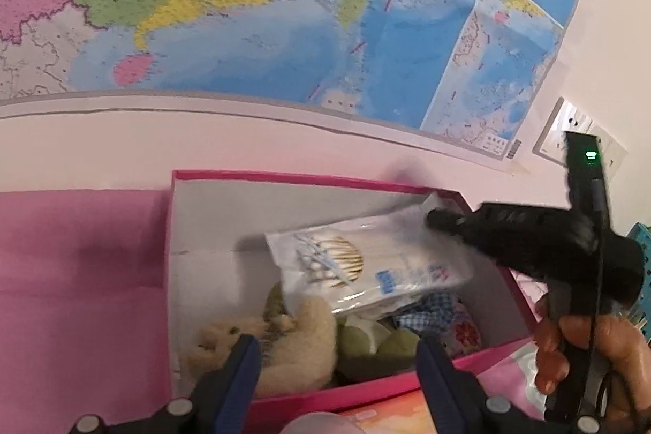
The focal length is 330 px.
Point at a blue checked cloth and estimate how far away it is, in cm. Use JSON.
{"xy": [430, 313], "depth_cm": 28.9}
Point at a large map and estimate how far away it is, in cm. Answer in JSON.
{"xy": [243, 9], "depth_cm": 19.0}
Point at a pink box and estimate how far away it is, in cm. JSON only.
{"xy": [350, 401], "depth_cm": 19.1}
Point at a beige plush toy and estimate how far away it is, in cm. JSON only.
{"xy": [296, 348], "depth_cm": 20.0}
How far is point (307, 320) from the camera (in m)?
0.211
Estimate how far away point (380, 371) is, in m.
0.215
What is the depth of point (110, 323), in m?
0.231
